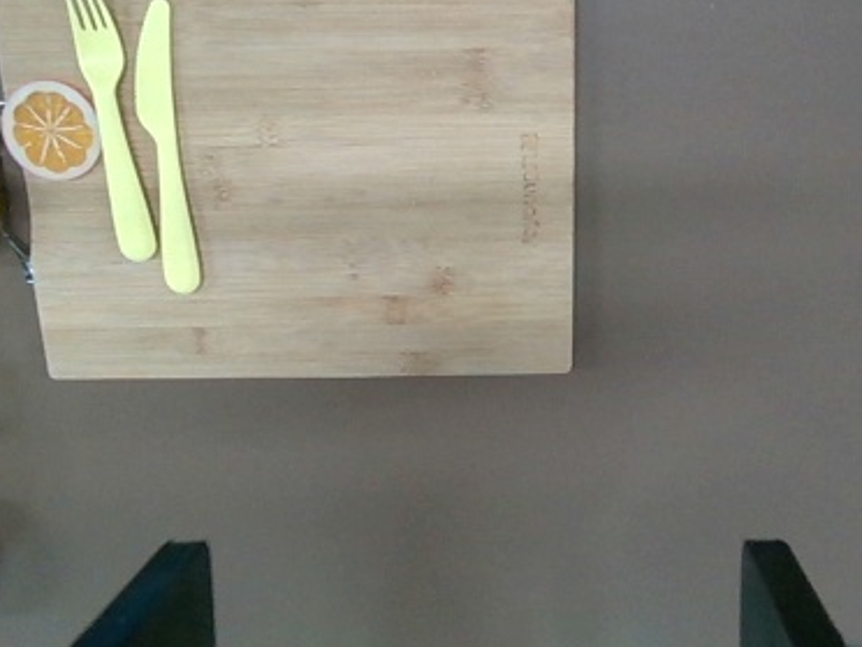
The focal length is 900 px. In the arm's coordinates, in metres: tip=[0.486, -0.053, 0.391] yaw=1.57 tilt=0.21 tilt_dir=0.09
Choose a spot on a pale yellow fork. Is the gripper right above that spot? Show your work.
Pale yellow fork: at (98, 38)
Spot straight below the gripper: (503, 138)
Gap right in the picture: about -0.226 m
Gap up in the picture: about 0.066 m
Picture right, in the arm's axes = (cos(yaw), sin(yaw)) = (cos(1.57), sin(1.57)) = (0.001, 1.000)
Picture up, in the arm's axes = (-sin(yaw), cos(yaw)) = (-1.000, 0.001)
Move = gap right * picture right + gap up * picture up = -0.226 * (0.001, 1.000) + 0.066 * (-1.000, 0.001) = (-0.066, -0.226) m
Goal = tip + move = (0.486, -0.053) + (-0.066, -0.226) = (0.420, -0.279) m
Distance to move = sqrt((-0.066)^2 + (-0.226)^2) = 0.235 m
Lined up (within 0.02 m)? 0.235 >= 0.02, so no
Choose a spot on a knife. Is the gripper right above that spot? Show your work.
Knife: at (154, 47)
Spot straight below the gripper: (503, 138)
Gap right in the picture: about -0.197 m
Gap up in the picture: about 0.059 m
Picture right, in the arm's axes = (cos(yaw), sin(yaw)) = (cos(1.57), sin(1.57)) = (0.001, 1.000)
Picture up, in the arm's axes = (-sin(yaw), cos(yaw)) = (-1.000, 0.001)
Move = gap right * picture right + gap up * picture up = -0.197 * (0.001, 1.000) + 0.059 * (-1.000, 0.001) = (-0.059, -0.197) m
Goal = tip + move = (0.486, -0.053) + (-0.059, -0.197) = (0.427, -0.250) m
Distance to move = sqrt((-0.059)^2 + (-0.197)^2) = 0.206 m
Lined up (within 0.02 m)? 0.206 >= 0.02, so no
